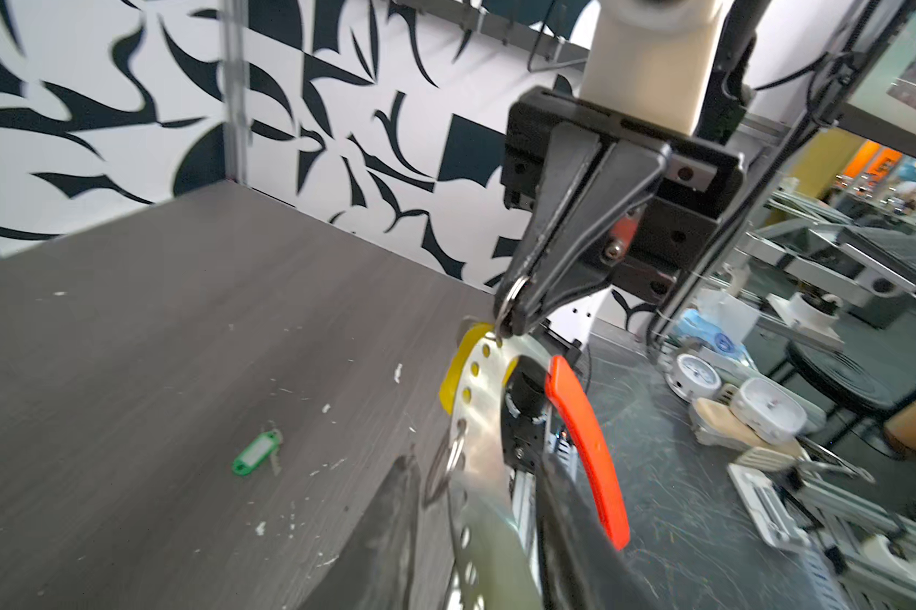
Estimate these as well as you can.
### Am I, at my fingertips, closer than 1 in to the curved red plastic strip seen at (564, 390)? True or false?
false

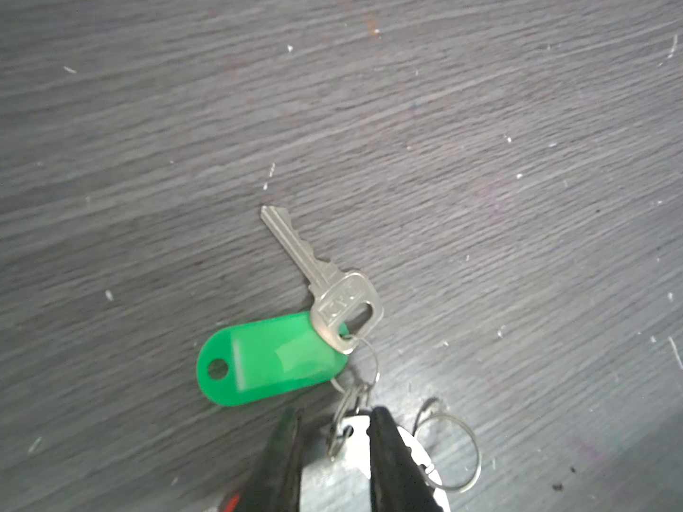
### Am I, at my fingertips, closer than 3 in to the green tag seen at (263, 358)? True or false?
true

